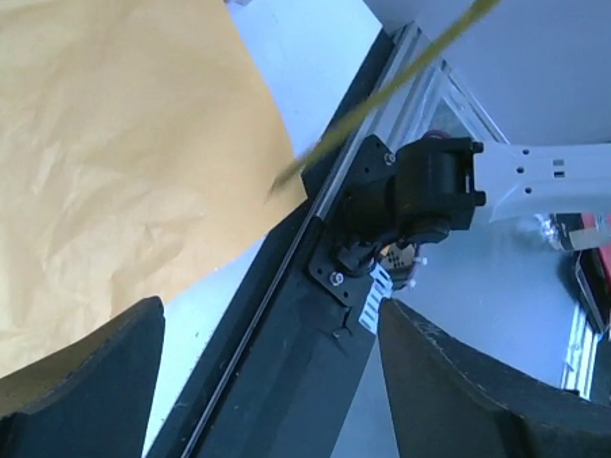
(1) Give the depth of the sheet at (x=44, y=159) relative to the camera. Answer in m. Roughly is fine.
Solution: Roughly 0.38 metres
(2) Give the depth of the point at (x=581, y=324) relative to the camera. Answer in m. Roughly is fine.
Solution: Roughly 0.87 metres
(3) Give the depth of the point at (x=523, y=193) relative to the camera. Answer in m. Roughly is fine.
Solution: Roughly 0.45 metres
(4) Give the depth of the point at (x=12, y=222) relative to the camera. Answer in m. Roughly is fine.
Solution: Roughly 0.36 metres
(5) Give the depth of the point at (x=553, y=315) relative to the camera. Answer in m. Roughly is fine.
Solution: Roughly 0.82 metres
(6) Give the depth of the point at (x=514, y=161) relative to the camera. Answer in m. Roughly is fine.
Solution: Roughly 0.46 metres
